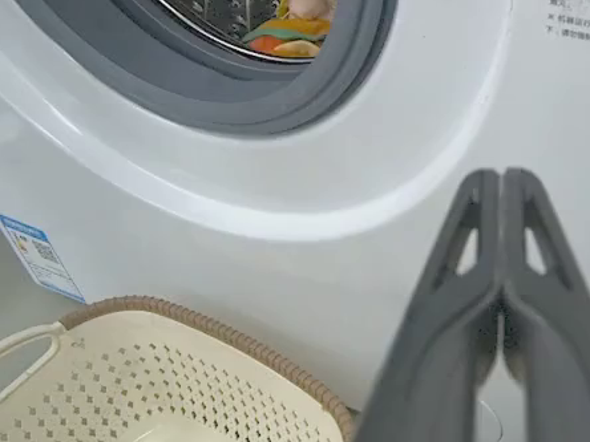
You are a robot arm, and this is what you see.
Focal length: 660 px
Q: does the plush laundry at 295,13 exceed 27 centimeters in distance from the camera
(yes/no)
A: yes
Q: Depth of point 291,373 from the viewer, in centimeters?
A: Depth: 52.9 centimeters.
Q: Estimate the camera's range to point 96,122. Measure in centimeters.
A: 57.9 centimeters from the camera.
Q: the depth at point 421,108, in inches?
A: 14.6 inches, roughly.
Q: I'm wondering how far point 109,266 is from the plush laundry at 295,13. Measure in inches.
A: roughly 11.8 inches
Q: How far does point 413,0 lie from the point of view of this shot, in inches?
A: 12.9 inches or so.
